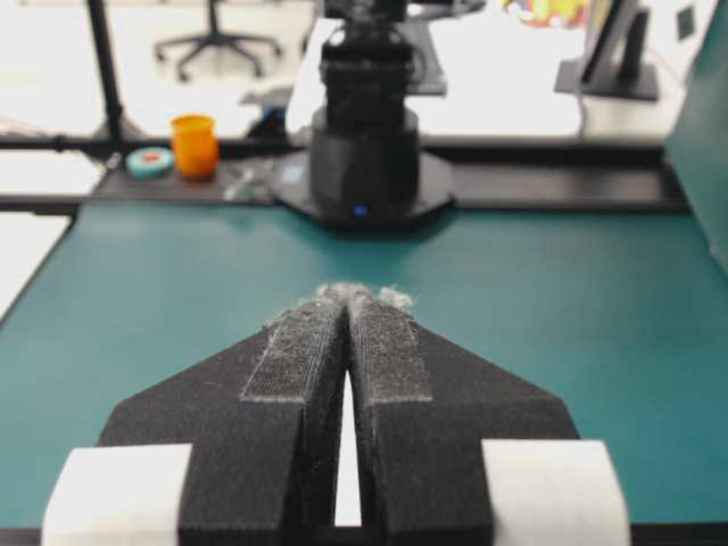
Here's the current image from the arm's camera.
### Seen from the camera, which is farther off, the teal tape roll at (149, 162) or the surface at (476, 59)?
the surface at (476, 59)

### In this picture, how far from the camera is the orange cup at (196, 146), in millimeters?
about 852 millimeters

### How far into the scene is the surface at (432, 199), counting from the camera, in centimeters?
about 78.5 centimeters

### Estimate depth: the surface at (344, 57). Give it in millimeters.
about 736 millimeters

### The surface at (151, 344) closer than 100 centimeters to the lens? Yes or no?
yes

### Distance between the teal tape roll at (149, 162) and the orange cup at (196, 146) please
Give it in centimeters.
about 7.1 centimeters

